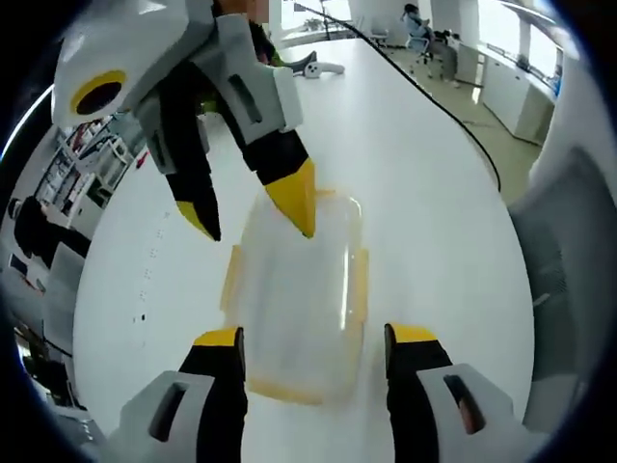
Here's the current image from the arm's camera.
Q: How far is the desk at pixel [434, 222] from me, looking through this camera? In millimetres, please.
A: 229
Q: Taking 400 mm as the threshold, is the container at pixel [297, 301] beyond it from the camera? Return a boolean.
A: False
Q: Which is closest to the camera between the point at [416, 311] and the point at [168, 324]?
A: point at [416, 311]
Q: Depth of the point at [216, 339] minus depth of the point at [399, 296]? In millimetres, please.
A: -113
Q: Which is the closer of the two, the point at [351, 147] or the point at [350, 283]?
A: point at [350, 283]
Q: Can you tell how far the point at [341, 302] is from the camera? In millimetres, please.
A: 209
